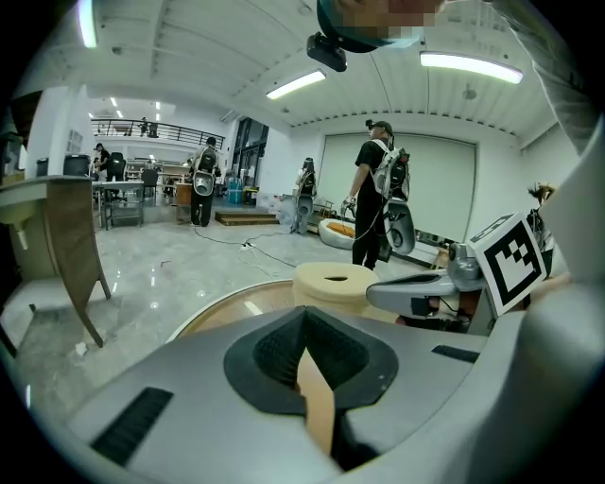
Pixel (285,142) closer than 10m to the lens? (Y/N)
Y
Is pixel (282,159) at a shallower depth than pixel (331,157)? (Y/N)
N
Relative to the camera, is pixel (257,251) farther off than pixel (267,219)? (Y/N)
N
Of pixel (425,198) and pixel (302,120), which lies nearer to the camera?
pixel (425,198)
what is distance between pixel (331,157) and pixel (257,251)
3.3m
